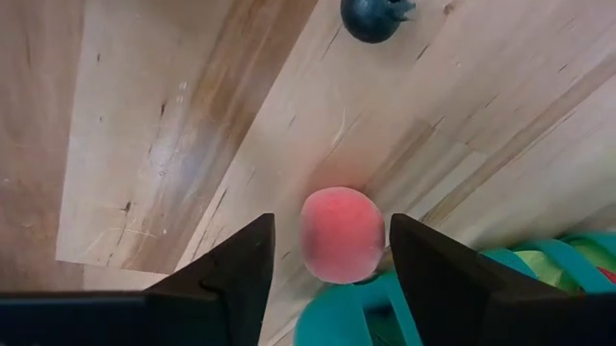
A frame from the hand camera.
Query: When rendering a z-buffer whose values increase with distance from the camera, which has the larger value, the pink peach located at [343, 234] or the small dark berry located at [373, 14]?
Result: the pink peach
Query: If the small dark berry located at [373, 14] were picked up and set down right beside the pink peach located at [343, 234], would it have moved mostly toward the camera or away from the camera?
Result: away from the camera
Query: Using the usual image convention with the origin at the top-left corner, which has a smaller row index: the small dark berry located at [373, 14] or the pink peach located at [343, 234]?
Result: the small dark berry
